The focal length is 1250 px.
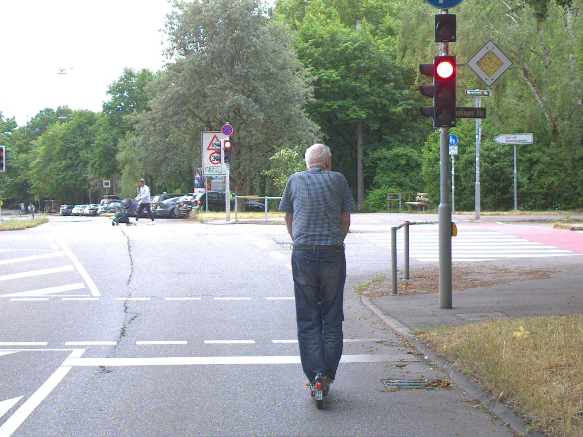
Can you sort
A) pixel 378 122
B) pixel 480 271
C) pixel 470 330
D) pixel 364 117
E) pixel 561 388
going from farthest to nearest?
1. pixel 378 122
2. pixel 364 117
3. pixel 480 271
4. pixel 470 330
5. pixel 561 388

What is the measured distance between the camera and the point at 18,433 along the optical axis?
318 inches

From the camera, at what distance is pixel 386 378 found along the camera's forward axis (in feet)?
34.6

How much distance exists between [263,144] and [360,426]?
48951 mm

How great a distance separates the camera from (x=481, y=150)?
47407 mm

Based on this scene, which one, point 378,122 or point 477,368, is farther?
point 378,122

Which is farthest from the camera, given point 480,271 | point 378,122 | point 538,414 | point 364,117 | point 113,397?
point 378,122

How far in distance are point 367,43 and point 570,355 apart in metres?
55.7

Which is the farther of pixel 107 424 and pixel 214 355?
pixel 214 355

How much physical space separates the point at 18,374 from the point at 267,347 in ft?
9.25

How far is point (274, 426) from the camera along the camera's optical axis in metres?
8.42

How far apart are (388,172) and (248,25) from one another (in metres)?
13.3

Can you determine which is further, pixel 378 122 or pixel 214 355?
pixel 378 122

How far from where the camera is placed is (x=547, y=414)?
26.0ft

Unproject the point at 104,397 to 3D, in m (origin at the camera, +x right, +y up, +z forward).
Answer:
(-1.42, -1.35, 9.47)

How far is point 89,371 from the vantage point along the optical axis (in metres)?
10.9

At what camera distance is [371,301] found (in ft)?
57.0

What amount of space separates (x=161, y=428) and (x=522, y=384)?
2562 millimetres

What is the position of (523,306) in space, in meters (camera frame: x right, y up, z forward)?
(2.93, -1.11, 15.75)

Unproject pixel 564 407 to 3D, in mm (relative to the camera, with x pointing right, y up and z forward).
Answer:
(1741, -1193, 7944)

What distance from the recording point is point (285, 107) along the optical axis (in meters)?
55.4

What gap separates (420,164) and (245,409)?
56.2 meters

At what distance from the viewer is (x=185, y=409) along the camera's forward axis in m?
8.90
